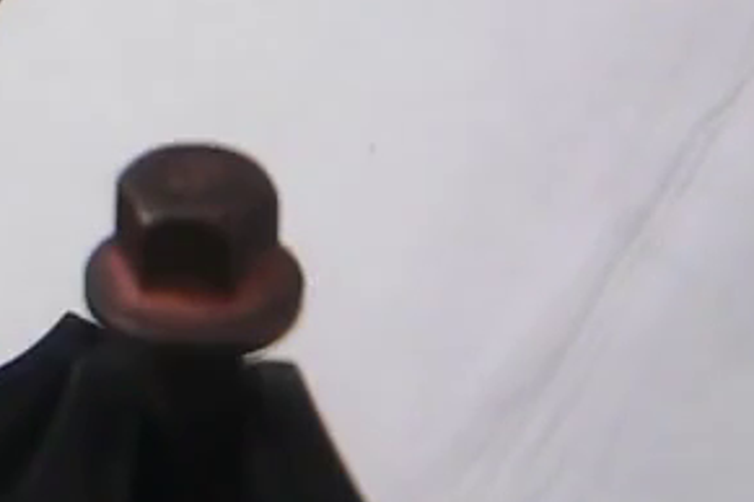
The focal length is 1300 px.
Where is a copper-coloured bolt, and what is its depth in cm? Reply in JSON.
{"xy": [198, 270], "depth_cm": 9.3}
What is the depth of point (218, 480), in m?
0.099
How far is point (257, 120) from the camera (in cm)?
53.7
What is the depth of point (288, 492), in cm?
9.8
